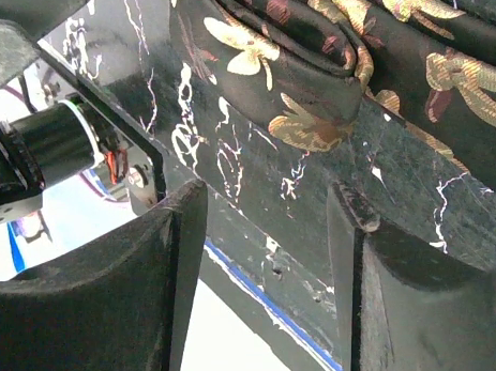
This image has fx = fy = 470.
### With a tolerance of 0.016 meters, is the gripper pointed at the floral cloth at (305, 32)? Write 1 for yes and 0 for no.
0

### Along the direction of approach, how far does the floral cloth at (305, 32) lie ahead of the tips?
Roughly 0.042 meters.

